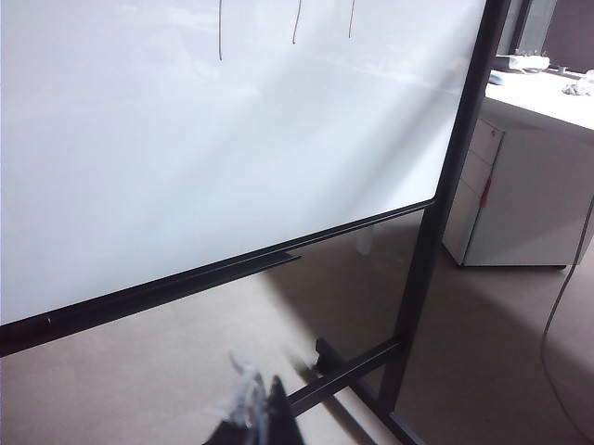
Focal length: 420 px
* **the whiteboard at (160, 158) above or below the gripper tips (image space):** above
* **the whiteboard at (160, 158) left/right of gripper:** left
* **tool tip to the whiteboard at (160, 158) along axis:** 323 mm
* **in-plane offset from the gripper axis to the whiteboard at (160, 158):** left: 134 mm, down: 63 mm
